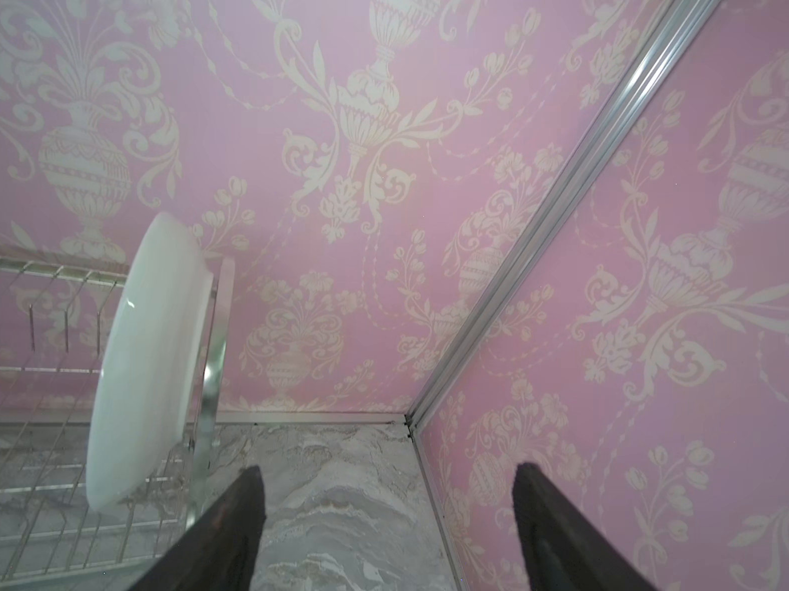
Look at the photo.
[request] what's the side-to-side gap from the fingers to the round brown floral plate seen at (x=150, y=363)
[reply] 0.132 m left
[request] Tell me the along-axis distance from the gripper's tips to the round brown floral plate.
[reply] 0.087 m
